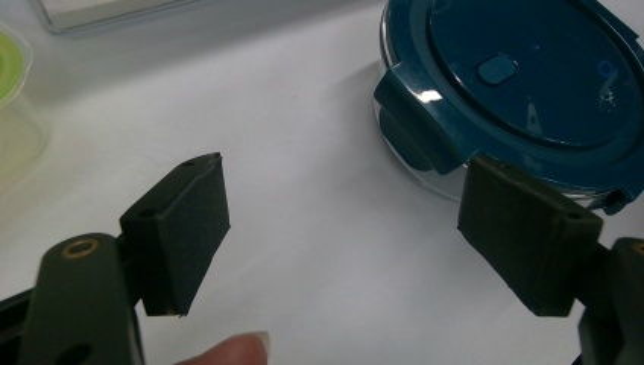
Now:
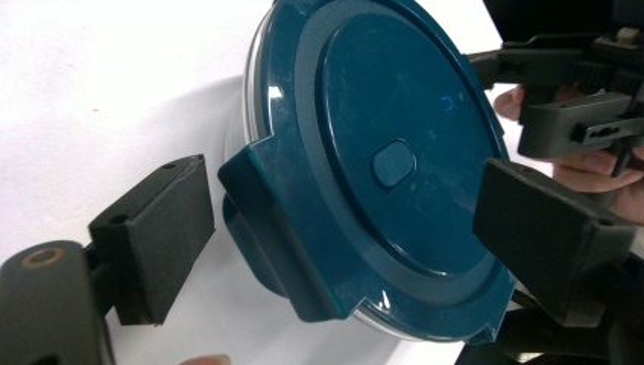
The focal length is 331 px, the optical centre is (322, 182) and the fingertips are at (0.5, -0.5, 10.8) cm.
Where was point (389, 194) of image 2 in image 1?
[496, 89]
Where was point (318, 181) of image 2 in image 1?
[437, 85]
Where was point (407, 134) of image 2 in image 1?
[508, 50]
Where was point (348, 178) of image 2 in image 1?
[463, 83]
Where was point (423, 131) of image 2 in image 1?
[524, 46]
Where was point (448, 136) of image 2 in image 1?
[553, 44]
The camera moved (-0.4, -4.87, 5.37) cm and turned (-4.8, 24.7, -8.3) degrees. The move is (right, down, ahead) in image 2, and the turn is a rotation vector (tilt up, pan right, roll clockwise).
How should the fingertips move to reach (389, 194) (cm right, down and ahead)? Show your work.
Same point in image 1: (496, 89)
Lens distortion: small
Without the rotation = (496, 89) rotated by (4.8, -24.7, 8.3) degrees = (354, 86)
Disparity in y = 86 - 194 = -108 px
Pixels from centre = 86 - 182 = -96 px
Depth = (focal length × move down - pixels from centre × move ahead) / disparity = (331 × (-4.87) - (-96) × 5.37) / (-108) = (-1611.97 - (-515.52)) / (-108) = -1096.45 / (-108) = 10.2 cm
Right of the camera = (x - centre x) × depth / focal length = (389 - 322) × 10.2 / 331 = 2.1 cm
Down from the camera = (y - centre y) × depth / focal length = (194 - 182) × 10.2 / 331 = 0.4 cm
Offset = (right, down, depth) - fingertips = (2.1, 0.4, 10.2) - (0.5, -0.5, 10.8) = (1.6, 0.9, -0.6) cm
Between the fingers? yes
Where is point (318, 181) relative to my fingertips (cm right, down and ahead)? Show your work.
Same point in image 1: (437, 85)
Lens distortion: small
Without the rotation = (437, 85) rotated by (4.8, -24.7, 8.3) degrees = (306, 68)
Disparity in y = 68 - 181 = -113 px
Pixels from centre = 68 - 182 = -114 px
Depth = (focal length × move down - pixels from centre × move ahead) / disparity = (331 × (-4.87) - (-114) × 5.37) / (-113) = (-1611.97 - (-612.18)) / (-113) = -999.79 / (-113) = 8.8 cm
Right of the camera = (x - centre x) × depth / focal length = (318 - 322) × 8.8 / 331 = -0.1 cm
Down from the camera = (y - centre y) × depth / focal length = (181 - 182) × 8.8 / 331 = 0.0 cm
Offset = (right, down, depth) - fingertips = (-0.1, 0.0, 8.8) - (0.5, -0.5, 10.8) = (-0.6, 0.5, -2.0) cm
Between the fingers? yes
